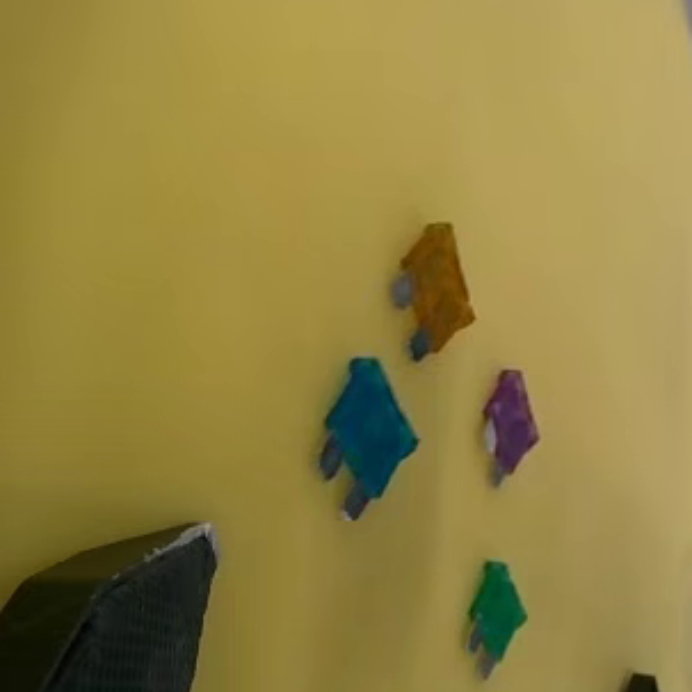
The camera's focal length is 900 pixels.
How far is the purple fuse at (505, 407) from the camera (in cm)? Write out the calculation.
Physical size ≈ 1.9 cm
Edge pixels: (499, 376), (517, 463)
Size in the image = √((517 - 499)² + (463 - 376)²) = 89 px
Depth = focal length × physical size / size in the image = 900 × 1.9 / 89 = 19.2 cm
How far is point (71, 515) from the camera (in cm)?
8.4
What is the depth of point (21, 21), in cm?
7.8
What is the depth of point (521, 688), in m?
0.200
